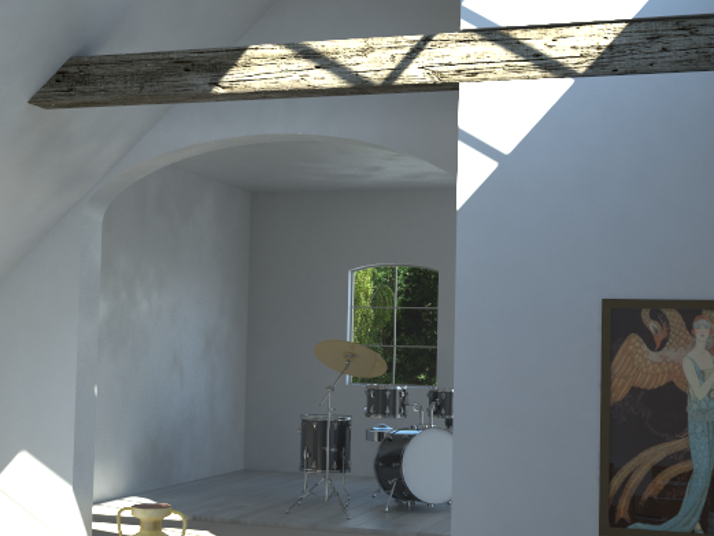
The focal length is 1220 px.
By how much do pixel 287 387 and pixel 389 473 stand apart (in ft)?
9.74

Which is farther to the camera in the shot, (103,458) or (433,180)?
(433,180)

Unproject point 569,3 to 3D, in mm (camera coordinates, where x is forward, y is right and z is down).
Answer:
(5575, 966, -1204)

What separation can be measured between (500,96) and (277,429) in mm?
7648

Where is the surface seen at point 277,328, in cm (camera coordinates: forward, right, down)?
(1279, -84, 64)

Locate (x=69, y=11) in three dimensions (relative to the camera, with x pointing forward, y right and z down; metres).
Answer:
(6.06, -1.44, -1.28)

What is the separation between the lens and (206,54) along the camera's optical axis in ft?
20.1

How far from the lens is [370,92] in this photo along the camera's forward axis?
601 cm

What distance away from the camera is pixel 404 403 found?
33.0 feet

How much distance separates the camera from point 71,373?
7671mm

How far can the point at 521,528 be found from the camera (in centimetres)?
548

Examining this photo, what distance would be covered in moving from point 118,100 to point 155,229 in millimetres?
4617

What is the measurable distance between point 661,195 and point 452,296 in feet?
22.6

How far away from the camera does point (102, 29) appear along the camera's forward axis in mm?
6379

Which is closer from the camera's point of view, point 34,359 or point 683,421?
point 683,421

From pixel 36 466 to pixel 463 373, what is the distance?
3.39 m

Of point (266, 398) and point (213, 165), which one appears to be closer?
point (213, 165)

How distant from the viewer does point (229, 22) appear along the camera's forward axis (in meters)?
7.22

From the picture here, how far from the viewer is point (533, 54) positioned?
563 centimetres

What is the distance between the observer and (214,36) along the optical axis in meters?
7.23

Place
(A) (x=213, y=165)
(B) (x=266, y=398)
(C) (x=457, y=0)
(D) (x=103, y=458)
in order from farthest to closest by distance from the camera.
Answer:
1. (B) (x=266, y=398)
2. (A) (x=213, y=165)
3. (D) (x=103, y=458)
4. (C) (x=457, y=0)

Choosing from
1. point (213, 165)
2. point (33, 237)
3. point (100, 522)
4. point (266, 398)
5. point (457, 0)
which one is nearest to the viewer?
point (457, 0)

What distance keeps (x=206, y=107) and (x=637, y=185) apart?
3.07 meters
